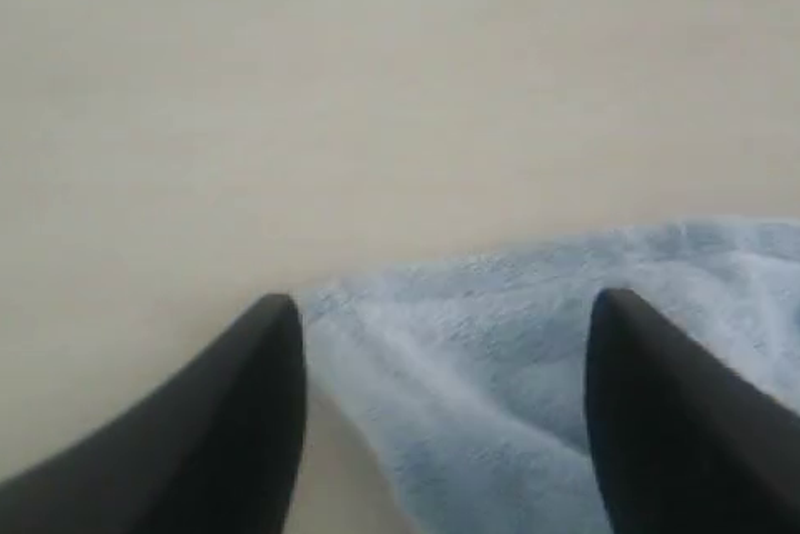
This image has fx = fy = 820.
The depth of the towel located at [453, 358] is twenty-nine centimetres.
